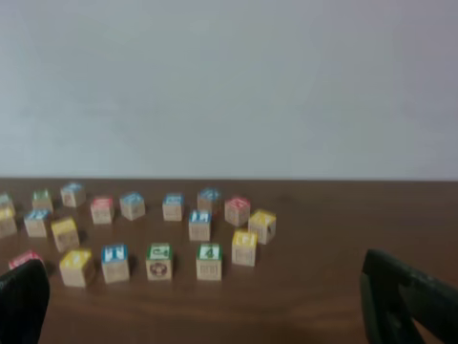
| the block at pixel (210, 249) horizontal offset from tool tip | 15 millimetres to the right. |
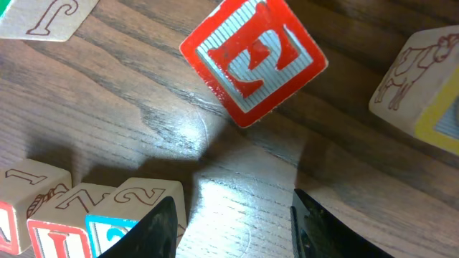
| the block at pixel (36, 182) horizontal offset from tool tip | 92 millimetres to the left. |
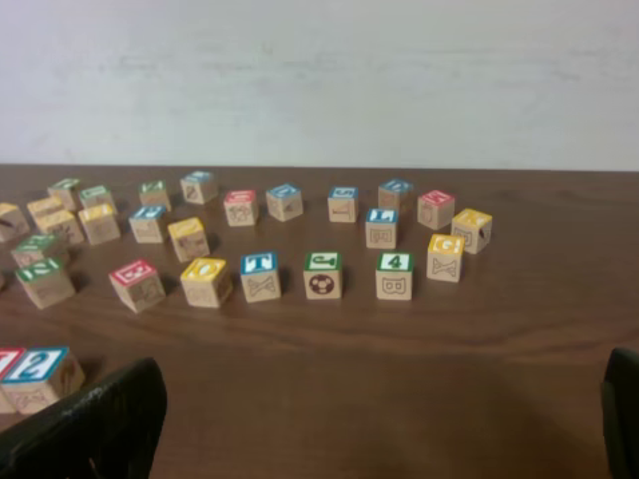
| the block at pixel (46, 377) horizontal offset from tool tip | 208 millimetres to the left. |
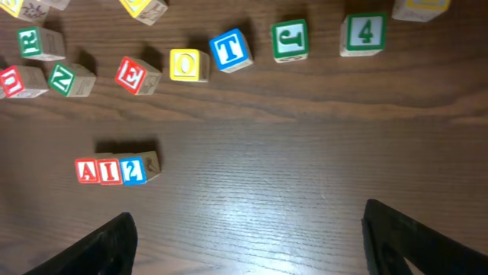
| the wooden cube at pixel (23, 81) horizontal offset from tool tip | 253 millimetres to the left. |
